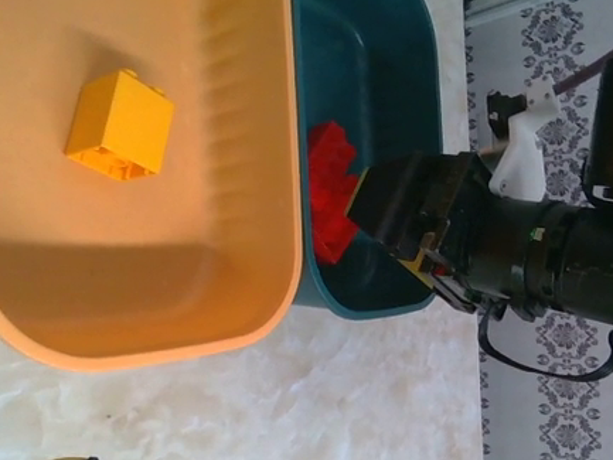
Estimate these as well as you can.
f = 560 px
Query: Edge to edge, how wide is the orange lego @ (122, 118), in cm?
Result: I'd put it at 4.4 centimetres.
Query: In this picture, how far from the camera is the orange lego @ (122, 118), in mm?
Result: Close to 254 millimetres.
